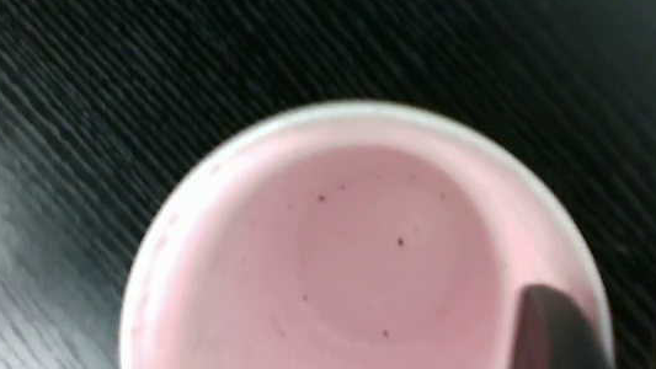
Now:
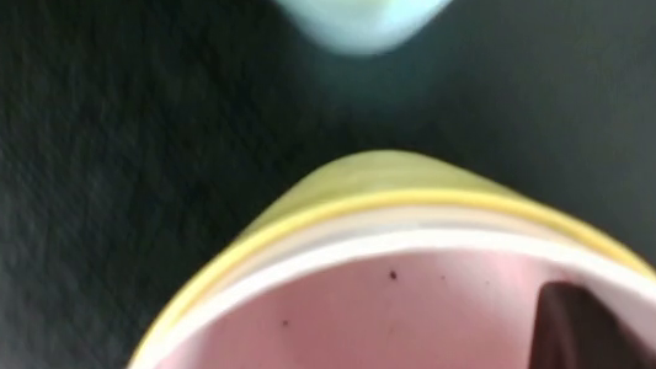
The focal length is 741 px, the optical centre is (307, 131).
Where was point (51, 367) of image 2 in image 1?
[110, 251]
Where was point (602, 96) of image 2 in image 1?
out of view
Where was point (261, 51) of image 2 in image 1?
out of view
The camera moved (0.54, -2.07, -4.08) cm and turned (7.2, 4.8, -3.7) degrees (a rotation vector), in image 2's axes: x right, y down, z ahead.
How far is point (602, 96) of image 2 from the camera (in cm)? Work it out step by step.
Same point in image 1: out of view, so can't triangulate
Depth by eye: about 26.4 cm
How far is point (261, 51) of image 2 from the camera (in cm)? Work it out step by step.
Same point in image 1: out of view, so can't triangulate
Depth by eye: about 26.7 cm
